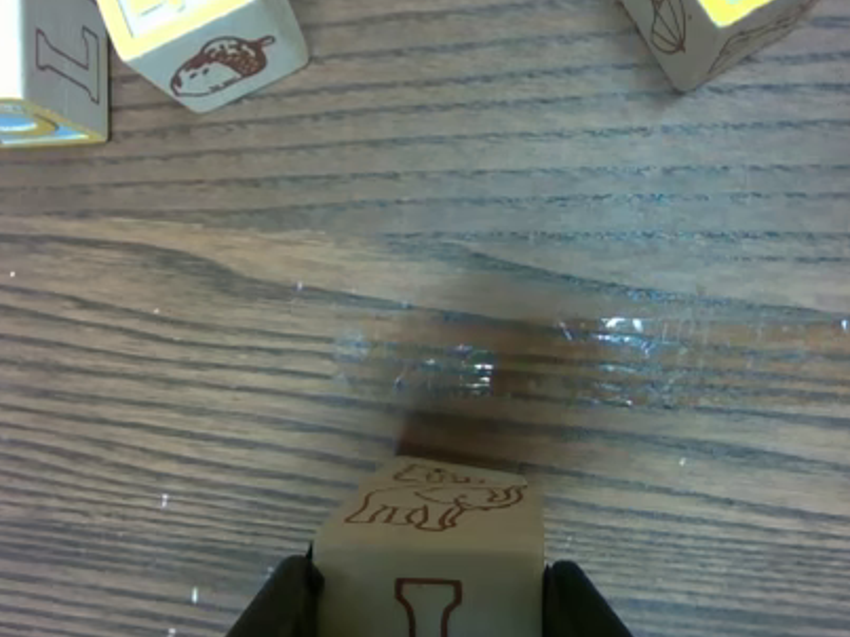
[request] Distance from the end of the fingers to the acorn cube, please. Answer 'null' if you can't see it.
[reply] about 110 mm
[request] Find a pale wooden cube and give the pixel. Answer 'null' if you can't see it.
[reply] 429,551
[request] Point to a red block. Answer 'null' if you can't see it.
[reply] null
